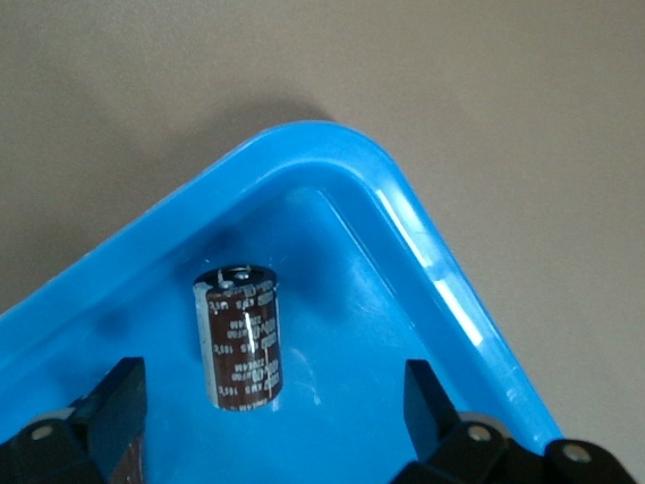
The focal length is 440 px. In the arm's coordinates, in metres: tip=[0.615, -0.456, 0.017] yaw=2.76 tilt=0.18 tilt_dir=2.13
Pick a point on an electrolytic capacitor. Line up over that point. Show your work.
Electrolytic capacitor: pixel (239, 336)
Spot straight below the gripper: (275, 382)
Offset right in the picture ≈ -0.012 m
Offset up in the picture ≈ 0.023 m
Picture right, in the arm's axes = (cos(yaw), sin(yaw)) = (cos(2.76), sin(2.76)) = (-0.928, 0.372)
Picture up, in the arm's axes = (-sin(yaw), cos(yaw)) = (-0.372, -0.928)
Move = offset right * picture right + offset up * picture up = -0.012 * (-0.928, 0.372) + 0.023 * (-0.372, -0.928) = (0.003, -0.026) m
Goal = tip + move = (0.615, -0.456) + (0.003, -0.026) = (0.618, -0.482) m
Distance to move = sqrt(0.003^2 + (-0.026)^2) = 0.026 m
Already lined up (within 0.02 m)? 0.026 >= 0.02, so no
